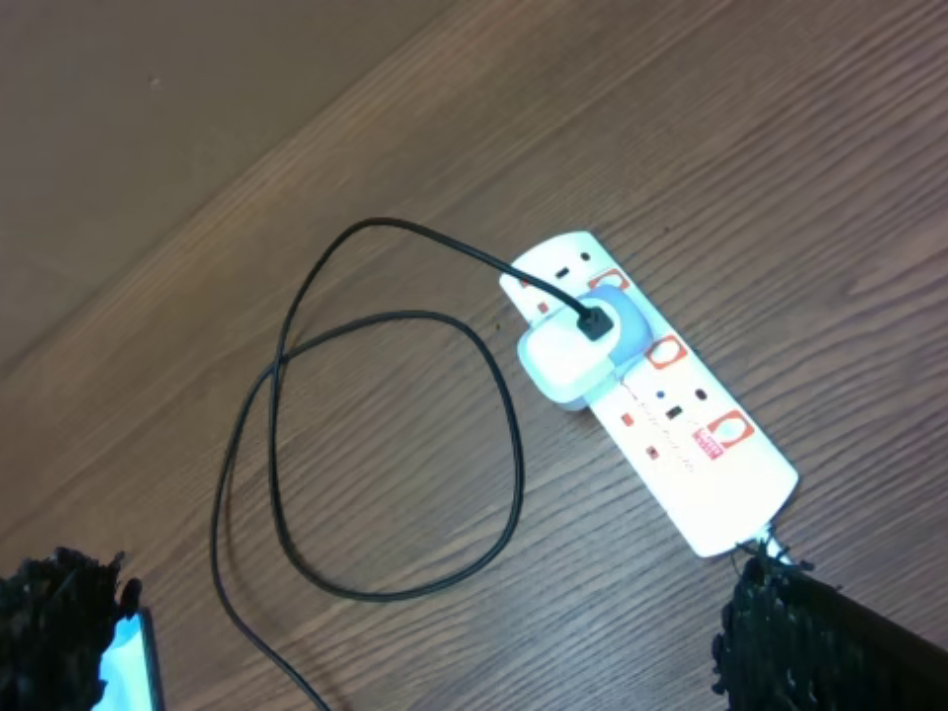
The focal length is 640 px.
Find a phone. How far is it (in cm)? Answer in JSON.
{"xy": [127, 662], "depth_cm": 46.5}
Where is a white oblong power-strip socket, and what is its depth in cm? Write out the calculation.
Pixel: (706, 461)
Edges: (604, 426), (691, 352)
Size in pixels = sqrt((691 - 604)^2 + (426 - 352)^2) = 114 px
Actual size: about 6.4 cm
Distance from the camera = focal length * actual size / size in pixels = 640 * 6.4 / 114 = 35.9 cm
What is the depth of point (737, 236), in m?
0.386
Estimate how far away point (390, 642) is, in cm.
40.0
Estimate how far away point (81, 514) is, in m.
0.540
